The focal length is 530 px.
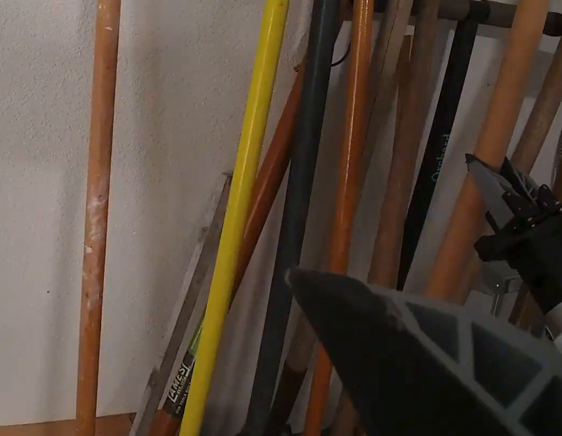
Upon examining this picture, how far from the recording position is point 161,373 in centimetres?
71.1

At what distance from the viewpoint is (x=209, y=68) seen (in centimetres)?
63.4

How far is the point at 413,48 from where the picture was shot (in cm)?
67.3

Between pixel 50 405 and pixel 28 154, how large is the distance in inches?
16.71

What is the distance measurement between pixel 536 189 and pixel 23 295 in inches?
24.20

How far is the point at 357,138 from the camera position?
0.63 meters

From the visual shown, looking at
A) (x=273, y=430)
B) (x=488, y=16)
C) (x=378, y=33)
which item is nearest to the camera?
(x=378, y=33)

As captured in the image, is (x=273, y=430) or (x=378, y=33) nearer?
(x=378, y=33)

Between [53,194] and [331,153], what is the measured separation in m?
0.39

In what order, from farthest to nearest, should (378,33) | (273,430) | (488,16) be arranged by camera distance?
1. (273,430)
2. (488,16)
3. (378,33)

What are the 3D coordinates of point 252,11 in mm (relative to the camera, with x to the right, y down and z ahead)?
(-24, -249, 625)

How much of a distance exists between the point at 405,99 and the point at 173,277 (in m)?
0.39

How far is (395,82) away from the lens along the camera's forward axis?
71.6 cm

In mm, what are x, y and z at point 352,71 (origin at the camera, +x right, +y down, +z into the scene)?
(86, -164, 613)

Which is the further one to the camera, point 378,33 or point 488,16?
point 488,16

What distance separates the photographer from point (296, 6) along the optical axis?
654 mm

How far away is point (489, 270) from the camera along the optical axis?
0.98m

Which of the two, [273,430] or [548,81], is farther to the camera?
[273,430]

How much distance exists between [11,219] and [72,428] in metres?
0.38

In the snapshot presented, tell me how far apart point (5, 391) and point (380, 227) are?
57.4 cm

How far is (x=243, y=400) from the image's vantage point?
3.197 feet

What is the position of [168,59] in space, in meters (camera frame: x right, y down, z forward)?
(-0.123, -0.185, 0.598)

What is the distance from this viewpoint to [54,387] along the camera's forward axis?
29.78 inches
